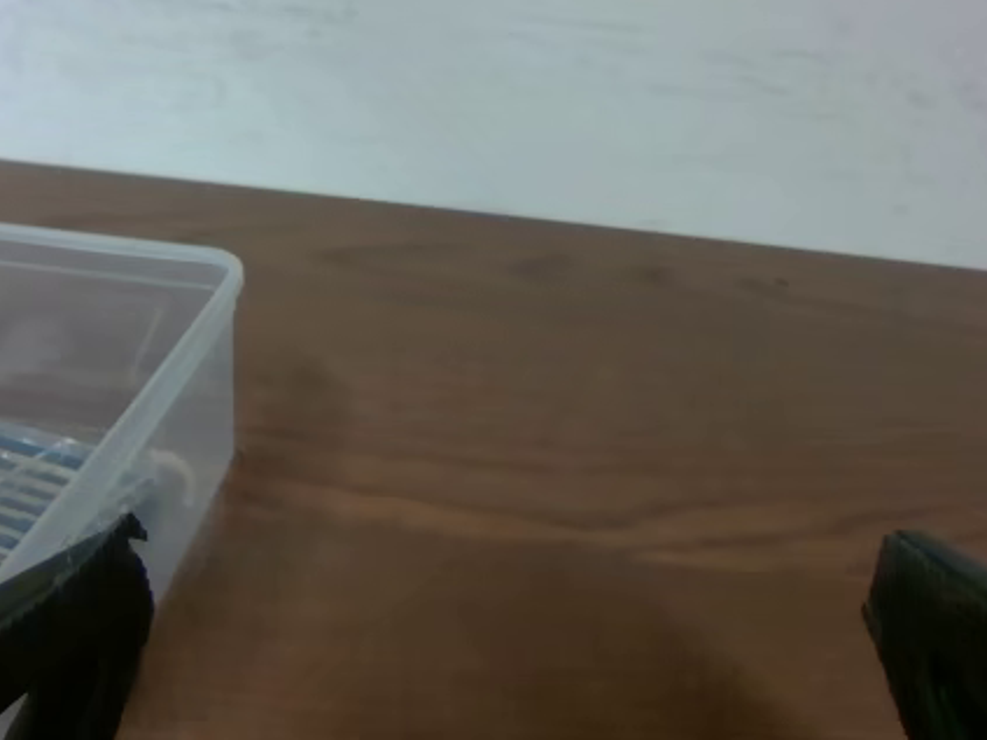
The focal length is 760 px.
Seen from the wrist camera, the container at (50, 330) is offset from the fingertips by 20.2 cm left.
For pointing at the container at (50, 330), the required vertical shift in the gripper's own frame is down.
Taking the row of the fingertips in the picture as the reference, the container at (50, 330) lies above it.
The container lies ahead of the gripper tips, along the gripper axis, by 22.8 cm.
